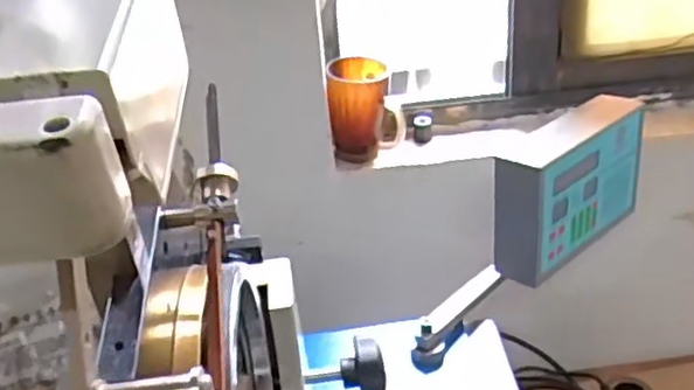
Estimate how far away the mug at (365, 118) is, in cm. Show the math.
Opposite edges: (351, 56), (367, 166)
Actual span ≈ 14.1 cm
Apparent span = √((367 − 351)² + (166 − 56)²) = 111 px
Focal length ≈ 740 px
Distance from the camera = focal length × actual span ÷ apparent span = 740 × 14.1 ÷ 111 = 94.0 cm
